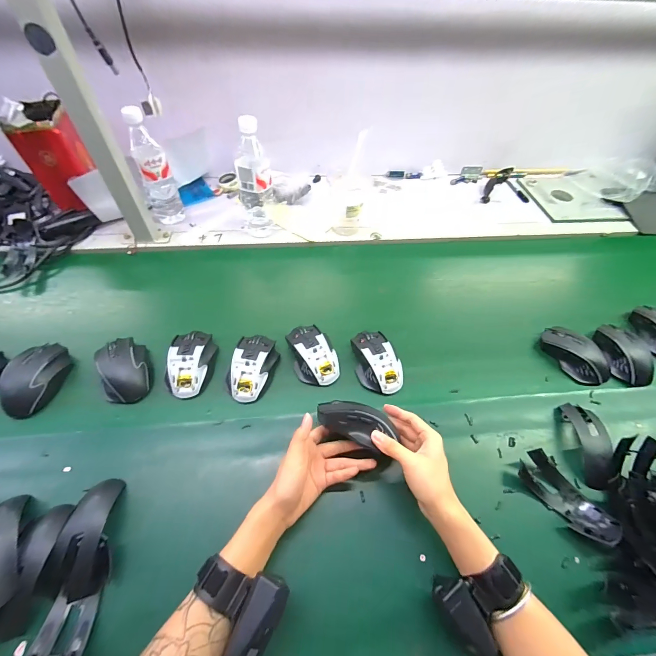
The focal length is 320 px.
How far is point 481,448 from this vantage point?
1.529 feet

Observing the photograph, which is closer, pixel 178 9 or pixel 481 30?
pixel 178 9

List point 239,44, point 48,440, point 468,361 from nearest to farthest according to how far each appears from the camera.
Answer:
point 48,440, point 468,361, point 239,44

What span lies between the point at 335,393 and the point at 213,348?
0.22m

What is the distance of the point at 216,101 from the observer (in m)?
0.73

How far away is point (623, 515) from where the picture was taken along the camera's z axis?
1.272 ft

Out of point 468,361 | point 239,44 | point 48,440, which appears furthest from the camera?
point 239,44

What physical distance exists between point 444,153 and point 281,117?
17.55 inches

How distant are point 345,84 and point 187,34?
35.4cm

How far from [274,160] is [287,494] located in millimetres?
807

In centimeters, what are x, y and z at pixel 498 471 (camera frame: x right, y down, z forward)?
(23.7, 19.9, 44.8)

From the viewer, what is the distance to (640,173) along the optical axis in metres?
0.85

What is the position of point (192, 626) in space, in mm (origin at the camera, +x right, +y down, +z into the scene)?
(-128, 283, 306)

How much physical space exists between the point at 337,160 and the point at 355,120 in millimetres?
100

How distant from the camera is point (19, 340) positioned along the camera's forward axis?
1.866 ft

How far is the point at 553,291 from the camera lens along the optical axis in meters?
0.70

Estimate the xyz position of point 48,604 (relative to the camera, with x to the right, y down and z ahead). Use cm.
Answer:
(-30.1, 29.8, 34.8)

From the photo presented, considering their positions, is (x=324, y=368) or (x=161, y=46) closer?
(x=324, y=368)

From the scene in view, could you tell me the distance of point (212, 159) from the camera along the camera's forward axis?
2.667 ft

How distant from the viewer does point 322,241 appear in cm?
73.1

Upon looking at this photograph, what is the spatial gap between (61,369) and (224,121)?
0.63m

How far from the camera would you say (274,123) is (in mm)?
805
